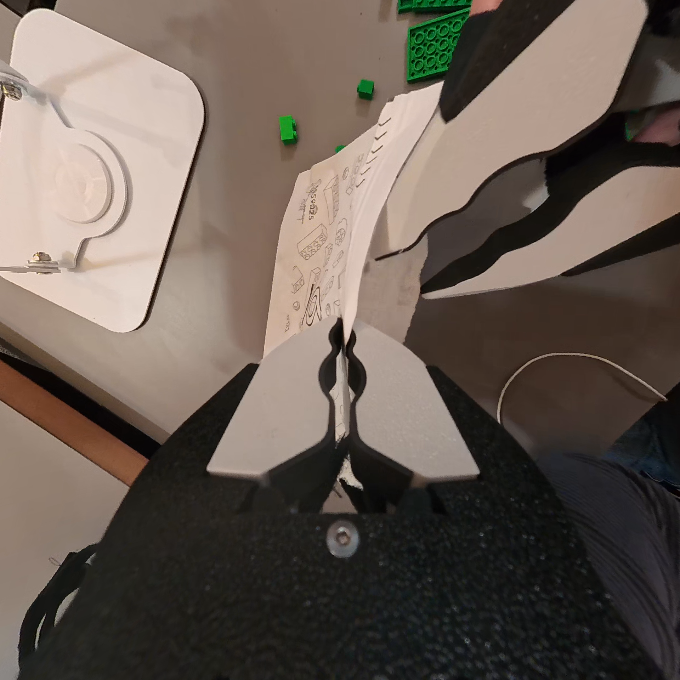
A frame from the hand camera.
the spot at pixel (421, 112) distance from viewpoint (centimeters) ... 11.9
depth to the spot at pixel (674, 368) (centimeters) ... 22.8
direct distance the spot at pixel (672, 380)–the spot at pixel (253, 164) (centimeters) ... 38.2
